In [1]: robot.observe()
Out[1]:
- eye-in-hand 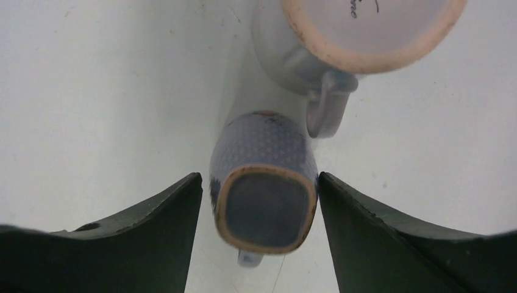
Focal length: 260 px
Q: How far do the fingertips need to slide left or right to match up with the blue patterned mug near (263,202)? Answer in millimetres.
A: Right: 2 mm
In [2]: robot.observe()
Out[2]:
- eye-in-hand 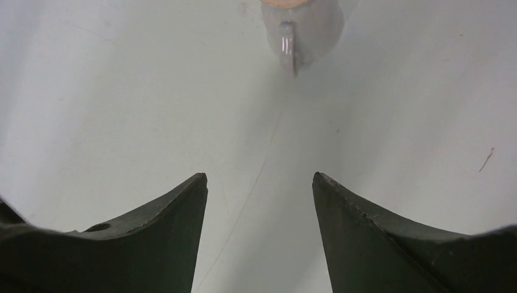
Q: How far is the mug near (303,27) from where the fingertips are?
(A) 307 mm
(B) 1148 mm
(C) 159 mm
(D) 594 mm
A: (C)
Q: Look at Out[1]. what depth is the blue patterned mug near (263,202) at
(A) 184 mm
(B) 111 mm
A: (B)
